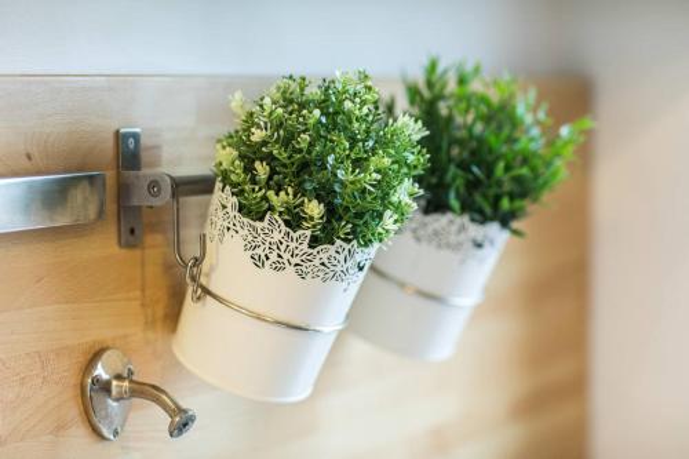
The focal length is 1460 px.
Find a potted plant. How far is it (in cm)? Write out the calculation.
Pixel: (294, 232)
Endpoints: (230, 389), (360, 72)
Apparent span = √((360 − 230)² + (389 − 72)²) = 343 px
Real span ≈ 26.3 cm
Distance = focal length × real span ÷ apparent span = 1460 × 26.3 ÷ 343 = 111.9 cm
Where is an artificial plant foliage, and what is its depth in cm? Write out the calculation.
Pixel: (323, 160)
Endpoints: (221, 138), (416, 185)
Apparent span = √((416 − 221)² + (185 − 138)²) = 201 px
Real span ≈ 15.3 cm
Distance = focal length × real span ÷ apparent span = 1460 × 15.3 ÷ 201 = 111.1 cm
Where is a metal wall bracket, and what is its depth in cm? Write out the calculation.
Pixel: (148, 188)
Endpoints: (135, 246), (139, 130)
Apparent span = √((139 − 135)² + (246 − 130)²) = 116 px
Real span ≈ 9.3 cm
Distance = focal length × real span ÷ apparent span = 1460 × 9.3 ÷ 116 = 117.1 cm
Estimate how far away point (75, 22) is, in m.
1.140
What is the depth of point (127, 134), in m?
1.174
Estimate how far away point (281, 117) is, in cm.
110.6
